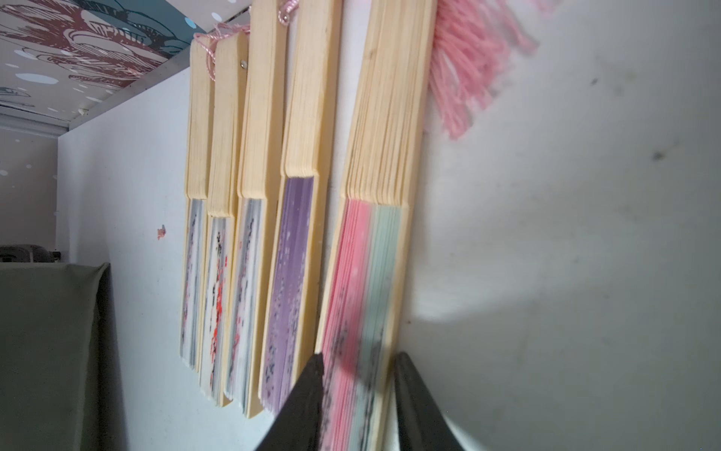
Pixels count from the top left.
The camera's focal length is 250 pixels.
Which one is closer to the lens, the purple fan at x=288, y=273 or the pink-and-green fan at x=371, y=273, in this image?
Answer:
The pink-and-green fan
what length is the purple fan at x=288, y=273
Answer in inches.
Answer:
4.2 inches
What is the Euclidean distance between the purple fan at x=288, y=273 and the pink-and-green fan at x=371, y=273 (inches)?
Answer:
1.8 inches
